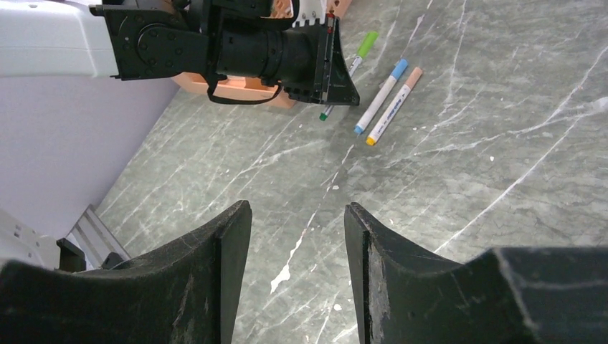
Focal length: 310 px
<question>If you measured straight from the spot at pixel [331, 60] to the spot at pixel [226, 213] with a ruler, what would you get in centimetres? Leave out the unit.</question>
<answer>27.1</answer>
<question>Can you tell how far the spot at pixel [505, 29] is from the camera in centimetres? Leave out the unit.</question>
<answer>38.2</answer>
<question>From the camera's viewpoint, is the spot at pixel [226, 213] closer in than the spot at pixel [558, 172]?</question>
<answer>Yes</answer>
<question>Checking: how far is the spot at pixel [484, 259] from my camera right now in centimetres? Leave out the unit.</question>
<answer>3.5</answer>
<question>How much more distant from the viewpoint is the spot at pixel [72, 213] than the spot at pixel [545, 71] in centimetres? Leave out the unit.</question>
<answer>33.1</answer>
